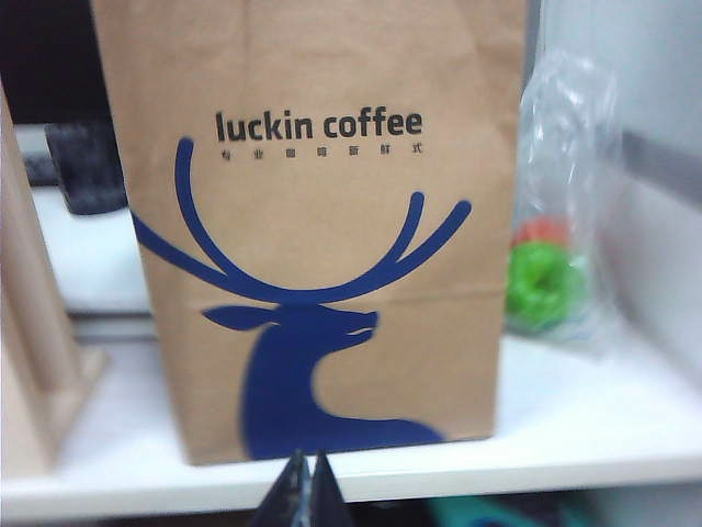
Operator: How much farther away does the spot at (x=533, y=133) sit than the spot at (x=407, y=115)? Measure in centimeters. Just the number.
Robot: 17.3
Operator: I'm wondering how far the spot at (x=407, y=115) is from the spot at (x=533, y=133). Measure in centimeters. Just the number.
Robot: 21.8
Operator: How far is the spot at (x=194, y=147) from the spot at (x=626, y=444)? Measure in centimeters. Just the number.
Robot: 33.9
